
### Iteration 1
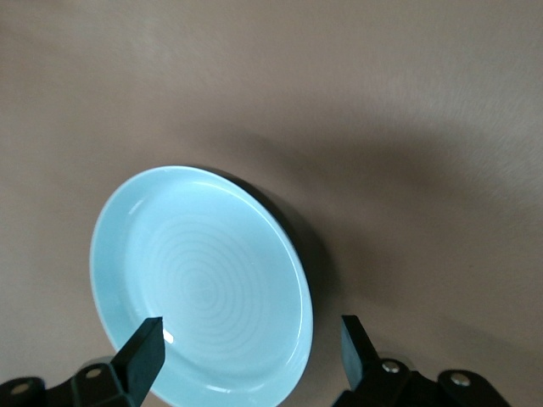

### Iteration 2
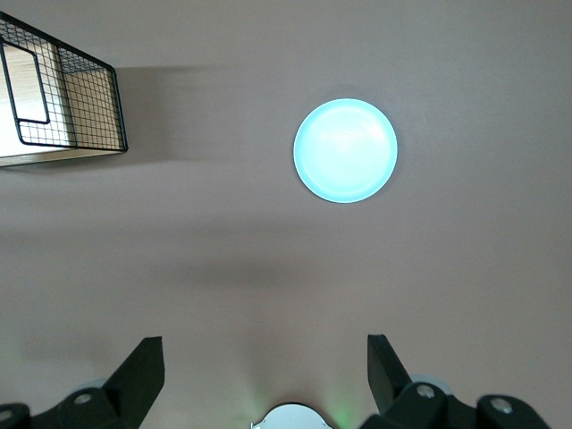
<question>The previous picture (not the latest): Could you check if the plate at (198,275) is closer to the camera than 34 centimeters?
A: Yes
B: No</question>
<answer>A</answer>
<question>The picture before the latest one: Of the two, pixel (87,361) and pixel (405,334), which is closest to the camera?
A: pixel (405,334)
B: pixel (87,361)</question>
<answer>A</answer>
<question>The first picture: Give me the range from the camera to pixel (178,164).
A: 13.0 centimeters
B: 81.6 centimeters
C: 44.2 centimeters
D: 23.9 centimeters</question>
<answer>D</answer>
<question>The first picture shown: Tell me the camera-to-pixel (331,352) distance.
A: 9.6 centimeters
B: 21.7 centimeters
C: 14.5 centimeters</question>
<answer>B</answer>
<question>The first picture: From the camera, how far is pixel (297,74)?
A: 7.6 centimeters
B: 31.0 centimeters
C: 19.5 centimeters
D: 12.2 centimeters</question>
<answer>C</answer>
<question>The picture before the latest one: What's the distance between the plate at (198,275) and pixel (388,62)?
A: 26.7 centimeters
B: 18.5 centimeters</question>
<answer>B</answer>
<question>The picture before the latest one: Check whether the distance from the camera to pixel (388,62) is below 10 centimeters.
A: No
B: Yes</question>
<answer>A</answer>
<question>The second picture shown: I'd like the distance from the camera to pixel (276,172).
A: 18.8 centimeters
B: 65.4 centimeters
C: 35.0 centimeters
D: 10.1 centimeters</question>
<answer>B</answer>
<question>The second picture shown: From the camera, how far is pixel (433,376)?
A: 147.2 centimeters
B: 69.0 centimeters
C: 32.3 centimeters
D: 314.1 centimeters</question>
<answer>B</answer>
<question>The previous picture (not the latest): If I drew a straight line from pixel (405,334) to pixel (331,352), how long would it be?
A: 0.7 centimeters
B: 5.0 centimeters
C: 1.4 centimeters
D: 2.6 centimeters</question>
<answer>B</answer>
